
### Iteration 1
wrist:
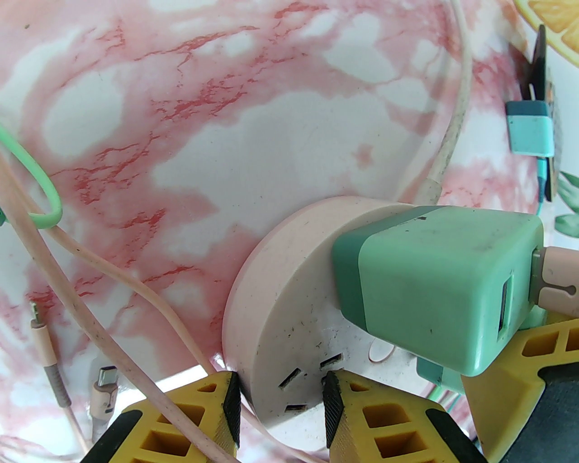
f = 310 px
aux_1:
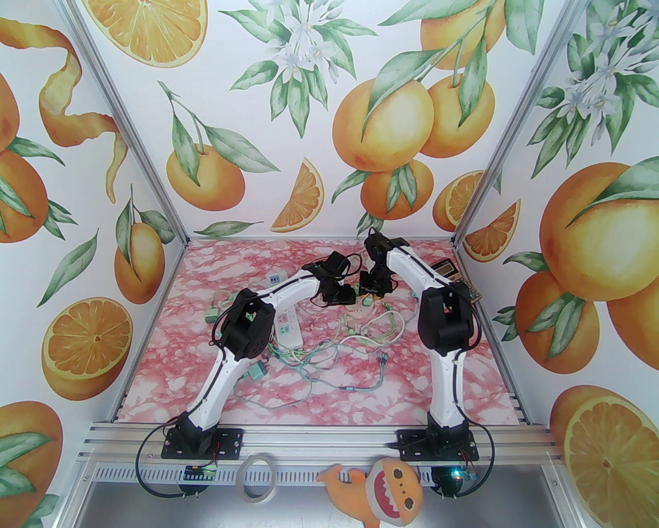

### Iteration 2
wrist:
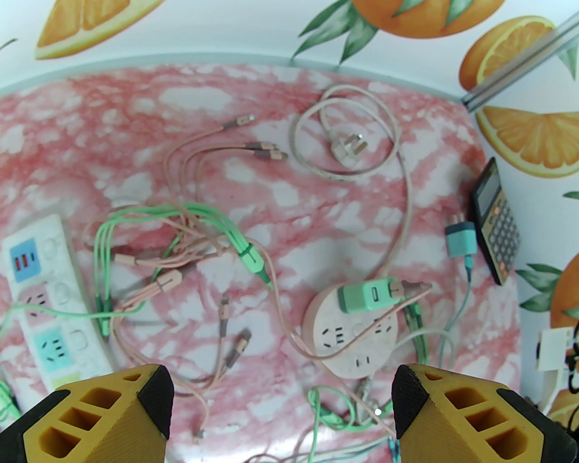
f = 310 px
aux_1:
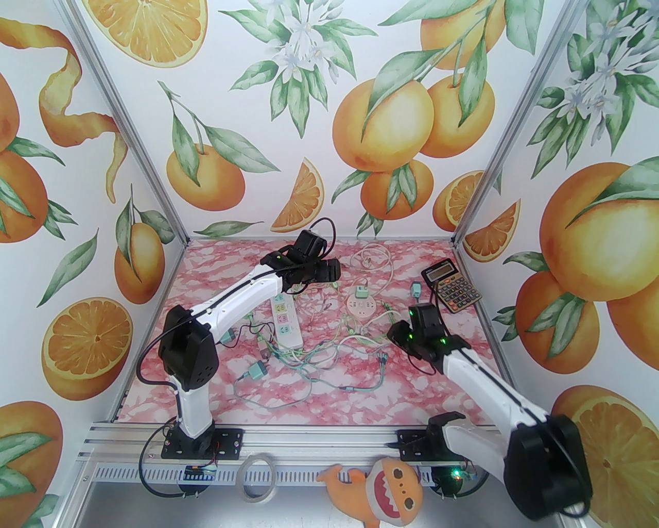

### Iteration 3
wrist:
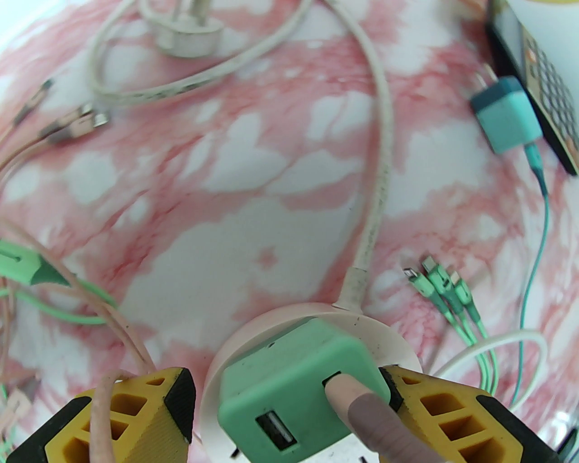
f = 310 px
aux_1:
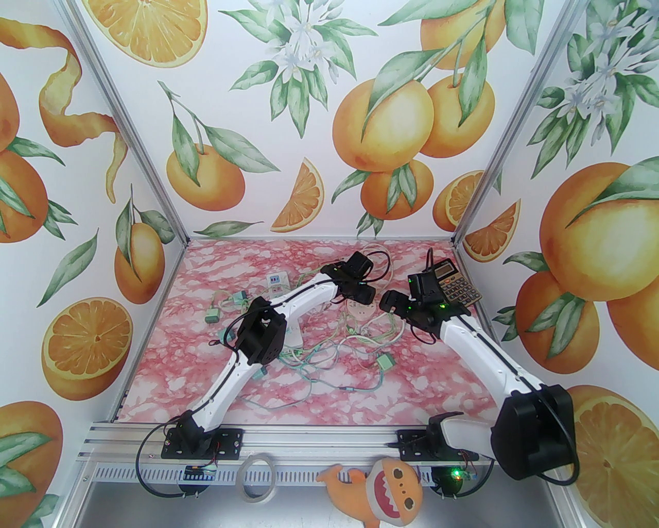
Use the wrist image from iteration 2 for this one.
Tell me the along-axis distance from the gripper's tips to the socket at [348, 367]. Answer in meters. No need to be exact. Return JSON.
{"value_m": 0.12}
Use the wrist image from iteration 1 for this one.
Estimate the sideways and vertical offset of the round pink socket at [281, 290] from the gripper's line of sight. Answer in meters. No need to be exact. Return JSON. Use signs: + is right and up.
{"right_m": 0.01, "up_m": 0.03}
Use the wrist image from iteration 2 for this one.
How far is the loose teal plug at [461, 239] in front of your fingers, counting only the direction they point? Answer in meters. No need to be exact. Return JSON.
{"value_m": 0.24}
